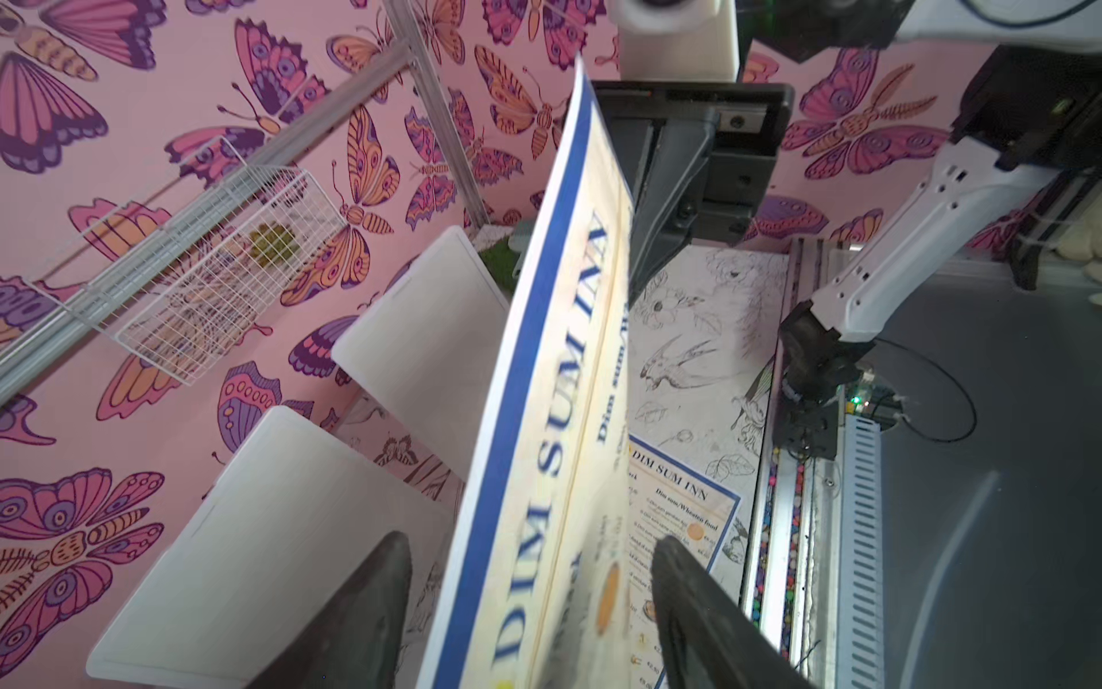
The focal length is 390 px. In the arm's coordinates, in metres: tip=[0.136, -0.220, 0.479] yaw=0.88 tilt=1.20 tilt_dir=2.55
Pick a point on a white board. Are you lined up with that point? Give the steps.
White board: at (300, 508)
Going straight down, the gripper lands at: (533, 557)
Error right in the picture ≈ -0.335 m
Error up in the picture ≈ 0.127 m
Picture right, in the arm's axes = (cos(yaw), sin(yaw)) = (cos(0.88), sin(0.88)) = (0.637, 0.771)
Picture up, in the arm's axes = (-sin(yaw), cos(yaw)) = (-0.771, 0.637)
Move = error right * picture right + error up * picture up = -0.335 * (0.637, 0.771) + 0.127 * (-0.771, 0.637) = (-0.311, -0.177) m
New position = tip + move = (0.136, -0.220) + (-0.311, -0.177) = (-0.175, -0.397) m
Length of the move = sqrt((-0.311)^2 + (-0.177)^2) = 0.358 m
Lined up (within 0.02 m)? 0.358 >= 0.02, so no
